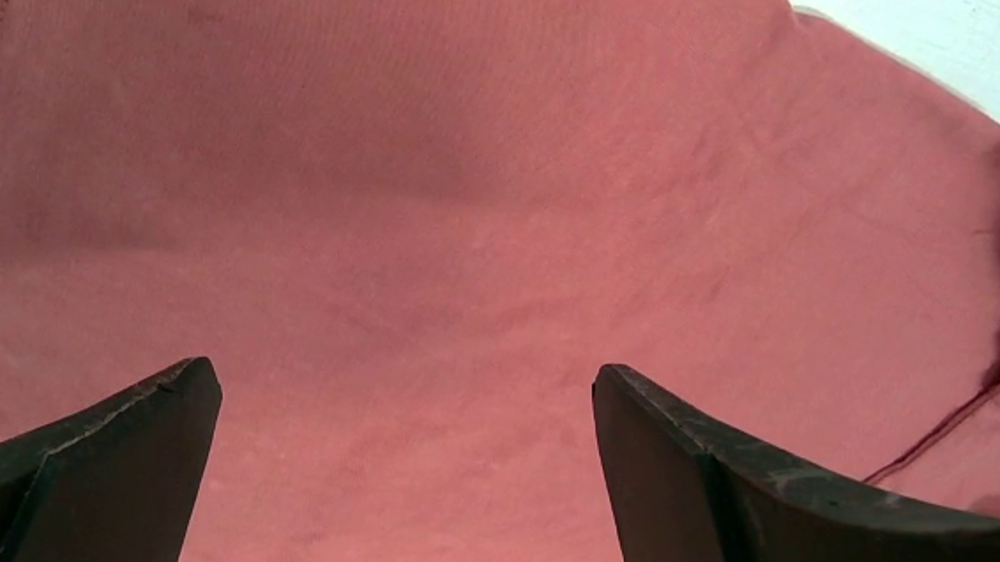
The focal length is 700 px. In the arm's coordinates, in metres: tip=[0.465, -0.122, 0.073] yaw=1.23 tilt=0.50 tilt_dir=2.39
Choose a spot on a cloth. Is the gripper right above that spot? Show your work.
Cloth: pixel (407, 144)
Spot straight below the gripper: (369, 284)
Gap right in the picture ≈ 0.012 m
Gap up in the picture ≈ 0.039 m
Picture right, in the arm's axes = (cos(yaw), sin(yaw)) = (cos(1.23), sin(1.23)) = (0.334, 0.942)
Picture up, in the arm's axes = (-sin(yaw), cos(yaw)) = (-0.942, 0.334)
Move = gap right × picture right + gap up × picture up = 0.012 × (0.334, 0.942) + 0.039 × (-0.942, 0.334) = (-0.033, 0.024) m
Goal = tip + move = (0.465, -0.122) + (-0.033, 0.024) = (0.432, -0.098) m
Length of the move = √((-0.033)² + 0.024²) = 0.041 m
Lined up (within 0.02 m)? 0.041 ≥ 0.02, so no
